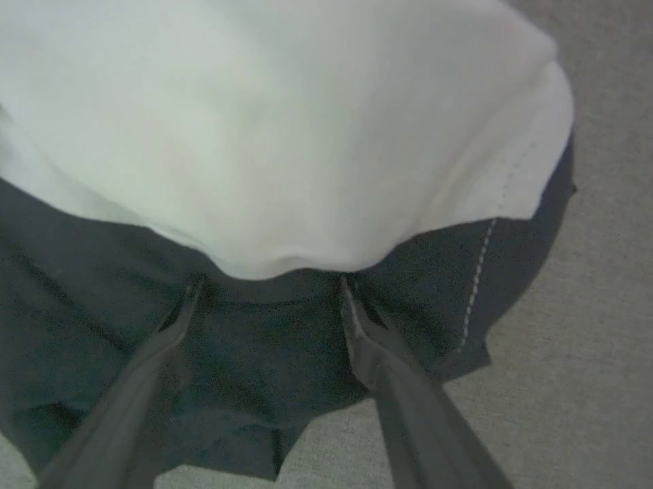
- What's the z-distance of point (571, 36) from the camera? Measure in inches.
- 5.6 in
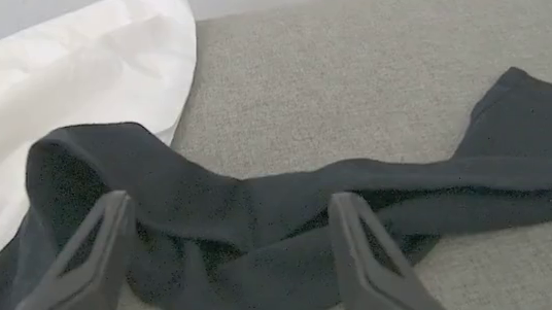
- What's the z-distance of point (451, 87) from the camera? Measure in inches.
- 12.0 in
